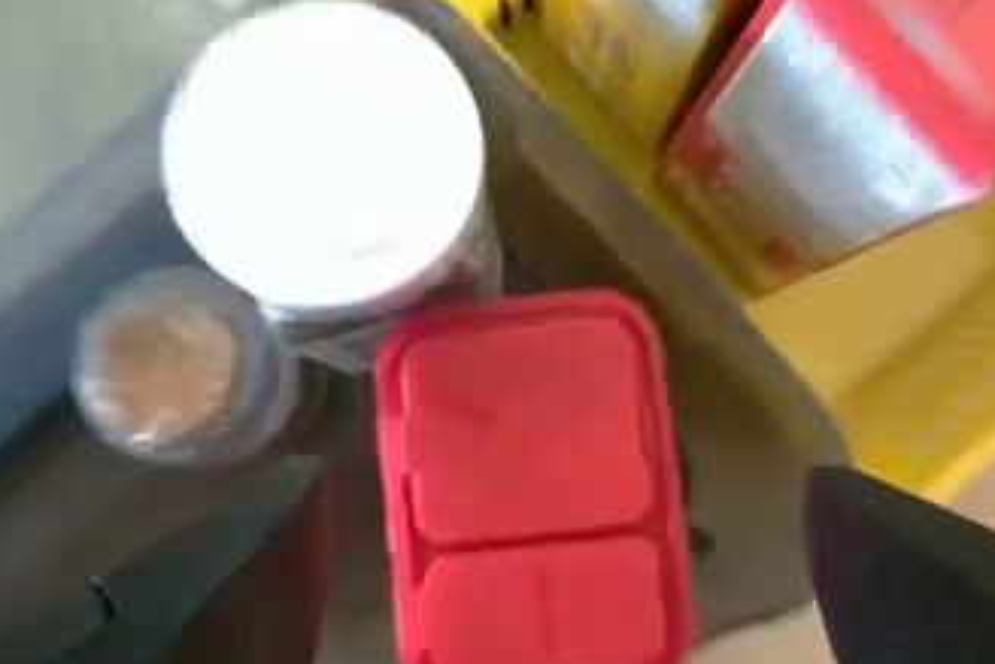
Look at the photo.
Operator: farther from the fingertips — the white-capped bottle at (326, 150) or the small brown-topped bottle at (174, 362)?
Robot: small brown-topped bottle
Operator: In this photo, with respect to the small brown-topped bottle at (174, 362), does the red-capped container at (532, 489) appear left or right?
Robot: right
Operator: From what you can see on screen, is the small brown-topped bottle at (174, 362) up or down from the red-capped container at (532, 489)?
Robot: up
